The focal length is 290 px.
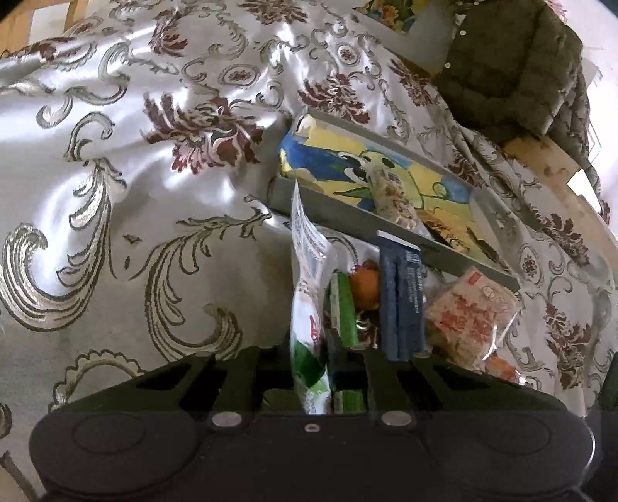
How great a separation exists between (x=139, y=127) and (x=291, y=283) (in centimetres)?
18.9

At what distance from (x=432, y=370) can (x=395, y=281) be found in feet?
0.481

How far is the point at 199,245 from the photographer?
0.175 m

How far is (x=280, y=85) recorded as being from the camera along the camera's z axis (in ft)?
1.355

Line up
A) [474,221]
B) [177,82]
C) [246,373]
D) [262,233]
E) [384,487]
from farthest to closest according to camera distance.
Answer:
[474,221] > [177,82] > [262,233] > [246,373] > [384,487]

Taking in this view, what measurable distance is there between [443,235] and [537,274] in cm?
26.3

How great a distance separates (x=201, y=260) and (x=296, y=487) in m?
0.152

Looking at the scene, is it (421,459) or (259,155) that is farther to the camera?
(259,155)

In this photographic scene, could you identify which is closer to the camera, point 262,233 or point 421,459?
point 421,459

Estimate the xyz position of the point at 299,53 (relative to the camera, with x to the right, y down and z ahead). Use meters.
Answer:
(-0.025, -0.410, 0.444)

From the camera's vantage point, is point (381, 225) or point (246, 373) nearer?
point (246, 373)

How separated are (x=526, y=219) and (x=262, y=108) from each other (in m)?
0.575

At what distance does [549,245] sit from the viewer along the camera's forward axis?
0.419 meters

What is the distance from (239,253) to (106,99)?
18.0 cm

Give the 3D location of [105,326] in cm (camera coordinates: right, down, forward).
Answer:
(-10.5, 3.0, 11.6)

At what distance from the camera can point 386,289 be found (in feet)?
0.707

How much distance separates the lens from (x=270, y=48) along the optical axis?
390 millimetres

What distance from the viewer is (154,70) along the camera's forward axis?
0.256 meters

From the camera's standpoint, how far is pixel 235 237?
0.195 m

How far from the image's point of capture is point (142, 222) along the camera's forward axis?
16.0 centimetres

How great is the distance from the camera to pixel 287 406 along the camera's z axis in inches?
5.83

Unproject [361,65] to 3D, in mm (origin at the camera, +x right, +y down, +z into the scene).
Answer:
(106, -443, 517)

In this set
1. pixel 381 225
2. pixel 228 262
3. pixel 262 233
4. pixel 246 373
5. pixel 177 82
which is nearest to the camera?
pixel 246 373
